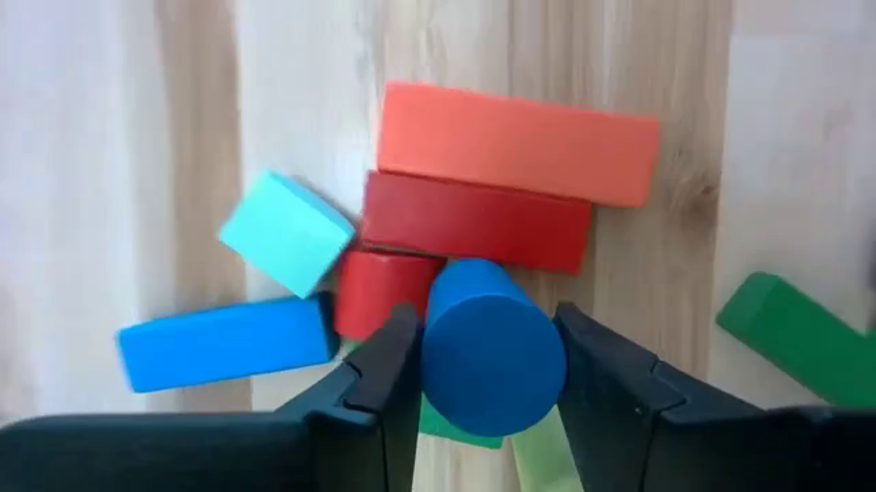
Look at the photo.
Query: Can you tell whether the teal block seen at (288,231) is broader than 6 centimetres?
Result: no
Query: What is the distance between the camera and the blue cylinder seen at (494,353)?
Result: The camera is separated from the blue cylinder seen at (494,353) by 8.9 centimetres.
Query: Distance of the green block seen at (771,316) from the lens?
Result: The green block seen at (771,316) sits 14.9 centimetres from the camera.
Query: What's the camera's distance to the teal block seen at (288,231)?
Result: Relative to the camera, the teal block seen at (288,231) sits at a depth of 14.7 centimetres.
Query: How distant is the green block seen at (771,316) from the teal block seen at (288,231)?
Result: The distance from the teal block seen at (288,231) to the green block seen at (771,316) is 16.5 centimetres.
